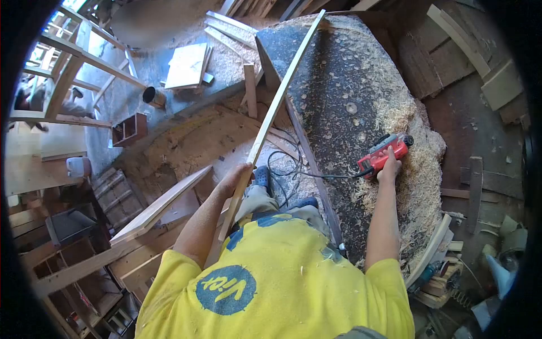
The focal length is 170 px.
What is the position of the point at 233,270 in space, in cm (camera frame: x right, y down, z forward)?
(-4.8, 13.0, 19.4)

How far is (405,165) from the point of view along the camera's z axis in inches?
22.56

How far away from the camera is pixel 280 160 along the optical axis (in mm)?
1358

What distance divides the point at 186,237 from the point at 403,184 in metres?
0.801

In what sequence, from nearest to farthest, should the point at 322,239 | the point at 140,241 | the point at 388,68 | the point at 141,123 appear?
the point at 322,239 → the point at 140,241 → the point at 388,68 → the point at 141,123

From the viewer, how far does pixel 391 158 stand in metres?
0.444

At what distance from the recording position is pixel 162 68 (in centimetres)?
103.4

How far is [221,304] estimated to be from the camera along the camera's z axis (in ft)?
0.471

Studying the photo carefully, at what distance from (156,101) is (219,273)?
4.221 feet

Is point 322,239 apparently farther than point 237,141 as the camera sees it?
No

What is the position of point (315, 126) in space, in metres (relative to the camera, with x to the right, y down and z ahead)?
(0.172, -0.167, 0.633)

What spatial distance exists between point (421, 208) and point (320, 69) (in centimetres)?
79.5

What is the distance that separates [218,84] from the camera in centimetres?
105.3

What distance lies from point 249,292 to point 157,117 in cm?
137.5

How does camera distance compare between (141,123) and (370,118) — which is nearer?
(370,118)

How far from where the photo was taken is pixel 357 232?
2.010 feet

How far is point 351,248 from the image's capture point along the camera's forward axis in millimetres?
618

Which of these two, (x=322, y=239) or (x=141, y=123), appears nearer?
(x=322, y=239)

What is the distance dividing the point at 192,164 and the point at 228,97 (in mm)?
658

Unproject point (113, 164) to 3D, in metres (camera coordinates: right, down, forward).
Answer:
(-1.532, -0.057, 1.163)

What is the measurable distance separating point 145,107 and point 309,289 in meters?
1.451

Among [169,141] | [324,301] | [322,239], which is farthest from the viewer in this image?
[169,141]

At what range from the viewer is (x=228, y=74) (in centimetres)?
104.0
